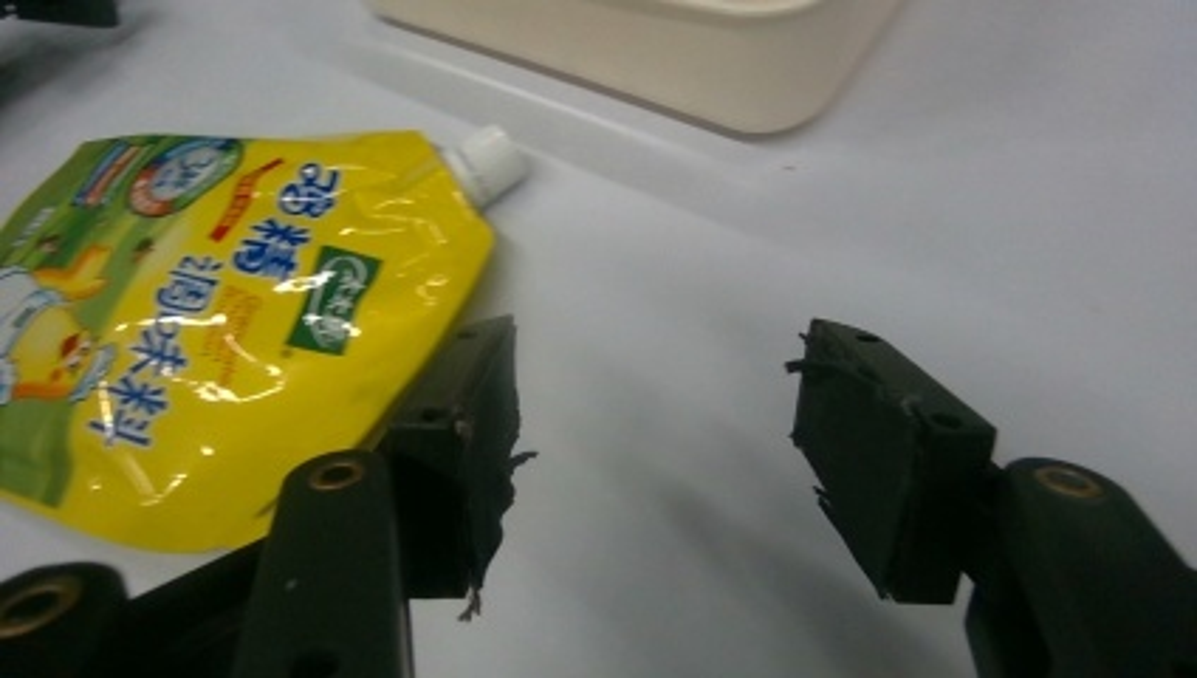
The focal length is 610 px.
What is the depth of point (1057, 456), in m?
0.141
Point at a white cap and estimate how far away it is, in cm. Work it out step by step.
Position in the image: (486, 162)
Edge pixels: (469, 136), (505, 190)
Size in pixels = √((505 - 469)² + (190 - 136)²) = 65 px
True size ≈ 2.0 cm
Depth = focal length · true size / size in pixels = 610 · 2.0 / 65 = 18.8 cm
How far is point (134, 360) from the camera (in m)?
0.174
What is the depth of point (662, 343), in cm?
17.5
